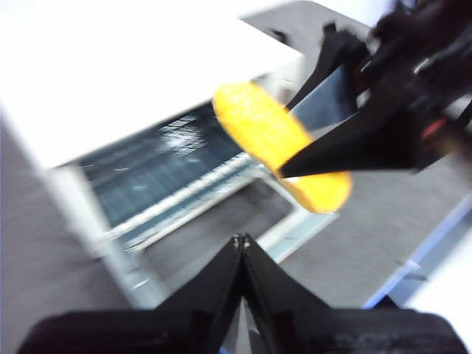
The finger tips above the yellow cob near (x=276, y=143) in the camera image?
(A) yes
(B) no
B
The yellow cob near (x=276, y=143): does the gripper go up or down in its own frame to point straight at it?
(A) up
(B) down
A
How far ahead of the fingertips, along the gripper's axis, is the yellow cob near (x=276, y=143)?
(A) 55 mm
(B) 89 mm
B
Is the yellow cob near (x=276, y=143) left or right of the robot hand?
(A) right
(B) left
A
